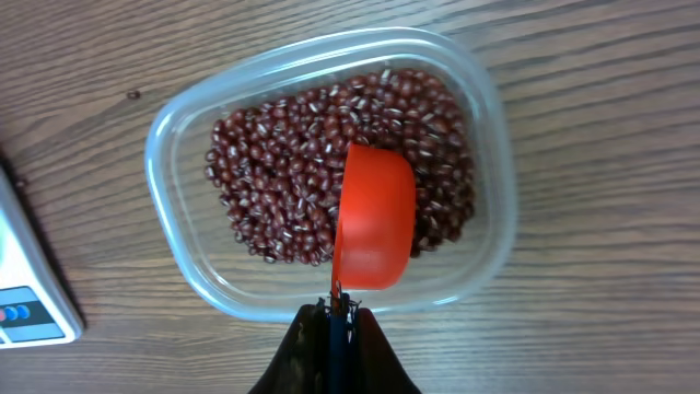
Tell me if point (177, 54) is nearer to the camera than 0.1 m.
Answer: No.
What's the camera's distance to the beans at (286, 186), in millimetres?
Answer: About 184 mm.
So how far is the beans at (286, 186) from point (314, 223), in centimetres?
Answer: About 2.4 cm.
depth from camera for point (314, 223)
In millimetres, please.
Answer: About 188 mm.
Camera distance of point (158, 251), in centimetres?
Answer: About 27.0 cm.
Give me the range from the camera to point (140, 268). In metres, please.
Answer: About 0.278 m.
